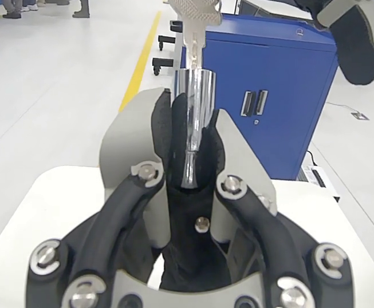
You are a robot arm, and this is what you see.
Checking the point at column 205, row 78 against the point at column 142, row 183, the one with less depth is the point at column 142, row 183.
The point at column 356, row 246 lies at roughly 19.1 in from the camera.
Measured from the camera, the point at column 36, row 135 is 65.2 in away.
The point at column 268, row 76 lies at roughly 40.7 in from the camera.
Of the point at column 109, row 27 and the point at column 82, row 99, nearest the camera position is the point at column 82, row 99.
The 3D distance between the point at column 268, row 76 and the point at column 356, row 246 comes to 28.2 in.
